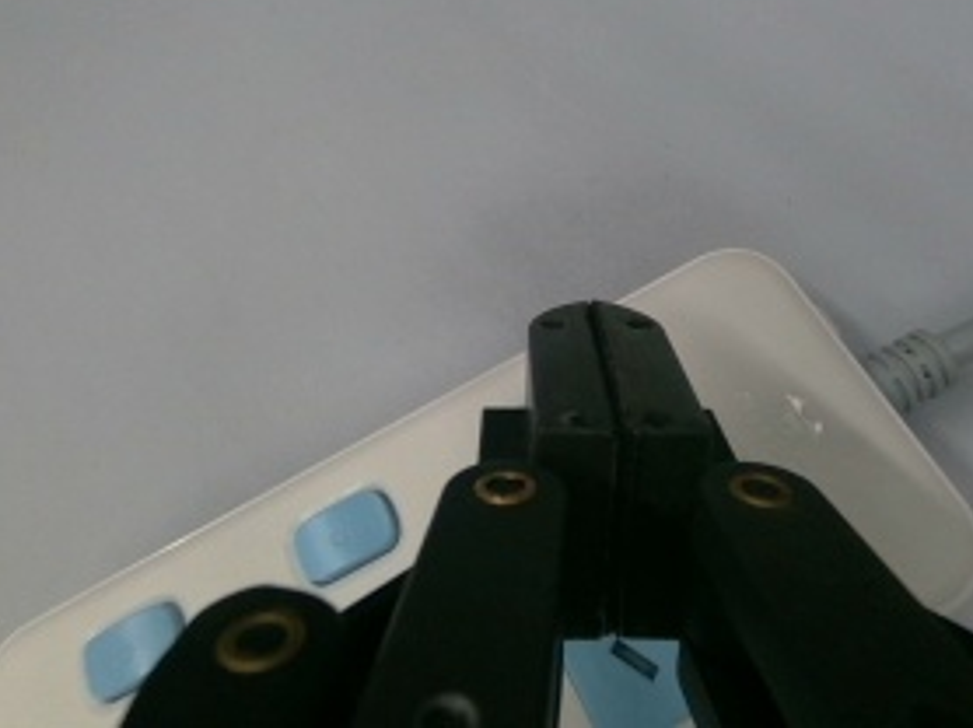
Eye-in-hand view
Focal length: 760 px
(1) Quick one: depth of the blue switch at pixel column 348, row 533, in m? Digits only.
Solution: 0.13
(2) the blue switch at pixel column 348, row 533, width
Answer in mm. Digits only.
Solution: 12
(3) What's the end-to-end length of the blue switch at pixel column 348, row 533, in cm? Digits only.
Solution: 2
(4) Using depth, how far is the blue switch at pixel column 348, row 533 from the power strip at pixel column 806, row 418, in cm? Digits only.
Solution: 8
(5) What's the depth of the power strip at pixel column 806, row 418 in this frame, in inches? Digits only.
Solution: 5
